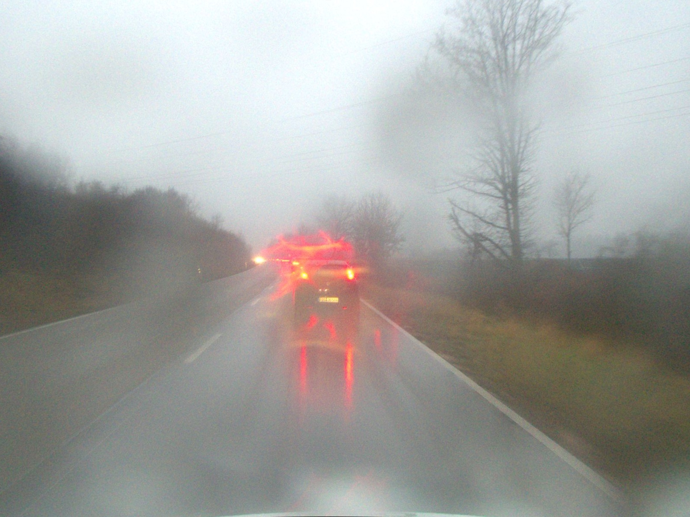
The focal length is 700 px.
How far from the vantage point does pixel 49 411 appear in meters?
6.84

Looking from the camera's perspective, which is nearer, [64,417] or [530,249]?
[64,417]

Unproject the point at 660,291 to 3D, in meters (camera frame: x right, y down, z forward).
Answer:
(6.60, 0.65, 14.75)

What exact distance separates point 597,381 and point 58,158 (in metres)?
27.5

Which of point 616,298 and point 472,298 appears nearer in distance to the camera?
point 616,298

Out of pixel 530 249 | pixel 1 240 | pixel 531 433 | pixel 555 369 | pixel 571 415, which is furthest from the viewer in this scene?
pixel 530 249

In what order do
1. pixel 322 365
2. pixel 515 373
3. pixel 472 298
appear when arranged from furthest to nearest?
pixel 472 298 → pixel 322 365 → pixel 515 373

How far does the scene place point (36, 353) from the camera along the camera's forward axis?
10959 mm

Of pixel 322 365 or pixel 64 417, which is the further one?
pixel 322 365

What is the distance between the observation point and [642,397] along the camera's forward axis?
30.1 feet

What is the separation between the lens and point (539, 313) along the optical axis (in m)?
20.3

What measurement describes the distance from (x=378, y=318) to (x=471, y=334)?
8.10 feet

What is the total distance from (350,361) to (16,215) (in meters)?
15.6

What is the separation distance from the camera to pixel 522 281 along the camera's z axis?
2337 cm

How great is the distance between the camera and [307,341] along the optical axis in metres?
16.4

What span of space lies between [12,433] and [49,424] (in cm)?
44

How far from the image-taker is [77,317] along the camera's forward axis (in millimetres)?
17300

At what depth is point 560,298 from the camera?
17994mm

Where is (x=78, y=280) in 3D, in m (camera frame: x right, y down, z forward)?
(-11.07, 0.86, 28.68)

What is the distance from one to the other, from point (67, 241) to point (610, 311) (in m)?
23.5

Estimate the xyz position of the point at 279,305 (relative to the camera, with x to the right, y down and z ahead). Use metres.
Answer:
(-1.58, 1.08, 16.73)

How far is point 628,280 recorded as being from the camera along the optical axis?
16152 millimetres

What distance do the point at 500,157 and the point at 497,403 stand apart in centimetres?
2808
